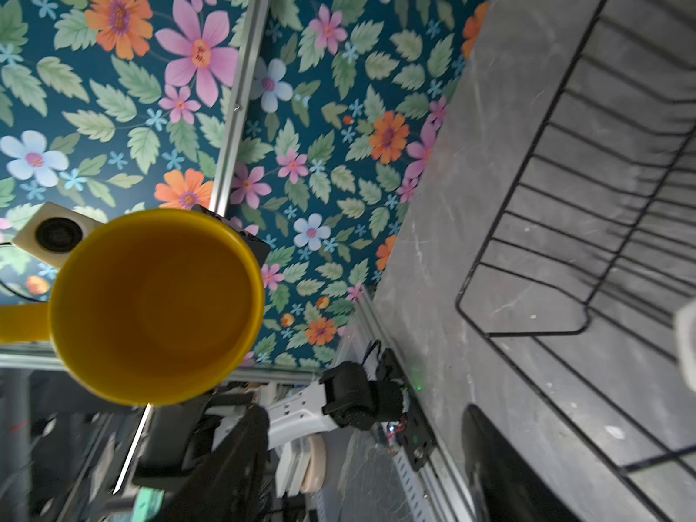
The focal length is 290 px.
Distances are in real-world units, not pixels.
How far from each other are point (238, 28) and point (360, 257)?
51.3 cm

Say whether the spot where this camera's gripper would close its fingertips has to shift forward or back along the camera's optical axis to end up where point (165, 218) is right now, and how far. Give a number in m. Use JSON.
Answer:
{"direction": "forward", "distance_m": 0.035}

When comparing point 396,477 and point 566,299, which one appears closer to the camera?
point 566,299

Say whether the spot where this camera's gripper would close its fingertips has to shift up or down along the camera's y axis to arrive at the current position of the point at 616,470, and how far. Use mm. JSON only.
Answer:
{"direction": "down", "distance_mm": 66}

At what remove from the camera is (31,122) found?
515 millimetres

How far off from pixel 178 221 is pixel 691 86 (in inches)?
16.43

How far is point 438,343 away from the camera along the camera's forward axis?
486mm

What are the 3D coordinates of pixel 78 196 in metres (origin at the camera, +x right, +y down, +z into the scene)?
(-0.509, -0.115, 0.573)

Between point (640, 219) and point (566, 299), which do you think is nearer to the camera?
point (640, 219)

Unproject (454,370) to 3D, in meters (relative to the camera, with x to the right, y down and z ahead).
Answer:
(0.164, 0.156, 0.443)

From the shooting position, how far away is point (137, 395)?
132mm

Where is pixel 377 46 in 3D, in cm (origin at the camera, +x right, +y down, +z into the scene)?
(6.1, -40.7, 57.5)

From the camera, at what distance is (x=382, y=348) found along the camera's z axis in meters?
0.640

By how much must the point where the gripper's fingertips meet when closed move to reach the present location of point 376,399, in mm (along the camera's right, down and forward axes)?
(47, 172, 403)

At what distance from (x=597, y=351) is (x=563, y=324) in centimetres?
3.9

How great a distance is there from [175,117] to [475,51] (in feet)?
1.893

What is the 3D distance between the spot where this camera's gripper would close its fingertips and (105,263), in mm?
126

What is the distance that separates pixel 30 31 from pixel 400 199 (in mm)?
704

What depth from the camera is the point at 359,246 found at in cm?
75.8

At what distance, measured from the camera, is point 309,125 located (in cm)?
61.0

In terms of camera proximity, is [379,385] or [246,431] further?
[379,385]

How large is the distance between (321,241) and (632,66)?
58.9 cm

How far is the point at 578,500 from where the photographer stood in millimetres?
274

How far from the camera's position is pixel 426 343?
515 mm

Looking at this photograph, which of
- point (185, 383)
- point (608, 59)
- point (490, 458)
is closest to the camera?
point (490, 458)

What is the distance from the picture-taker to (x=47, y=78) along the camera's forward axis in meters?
0.495

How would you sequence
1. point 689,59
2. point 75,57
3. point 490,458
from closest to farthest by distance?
point 490,458 → point 689,59 → point 75,57
